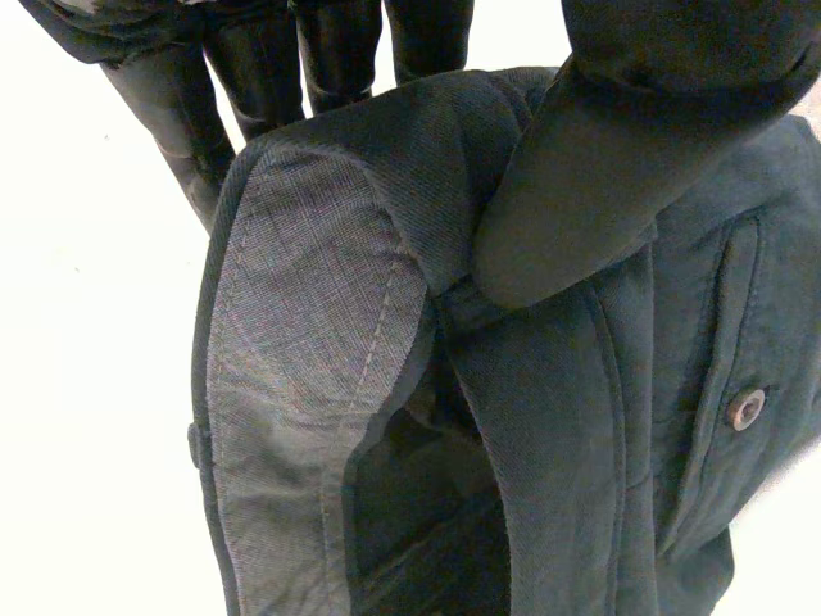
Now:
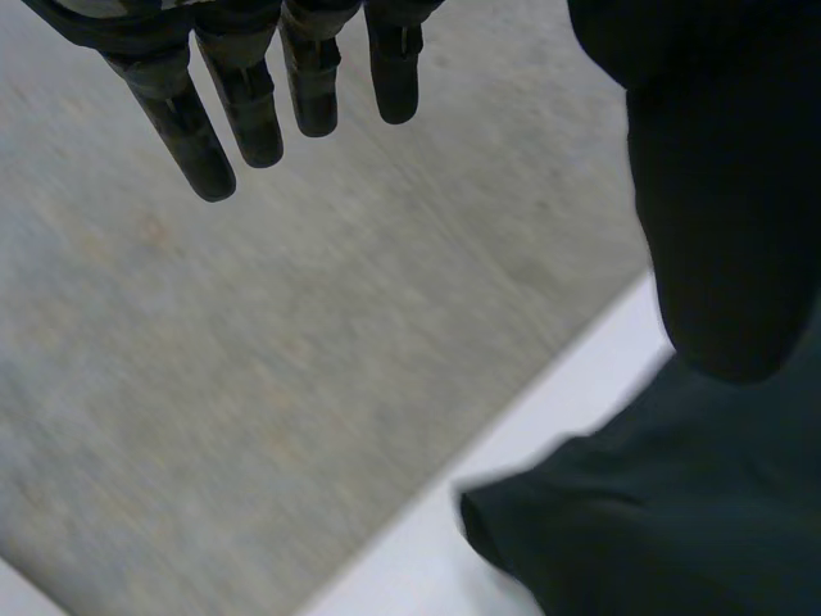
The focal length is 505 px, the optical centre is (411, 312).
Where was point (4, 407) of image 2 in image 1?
out of view
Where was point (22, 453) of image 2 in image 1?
out of view
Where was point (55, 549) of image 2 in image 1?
out of view
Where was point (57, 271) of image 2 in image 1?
out of view
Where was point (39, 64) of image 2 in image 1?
out of view
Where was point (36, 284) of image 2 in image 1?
out of view
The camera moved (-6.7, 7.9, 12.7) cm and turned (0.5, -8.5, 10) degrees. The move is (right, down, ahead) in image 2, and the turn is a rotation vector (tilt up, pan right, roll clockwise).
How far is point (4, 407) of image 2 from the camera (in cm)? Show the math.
Match in image 1: out of view, so can't triangulate
Depth ~ 49.4 cm
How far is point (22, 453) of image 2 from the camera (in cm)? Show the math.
Match in image 1: out of view, so can't triangulate
Depth ~ 49.8 cm
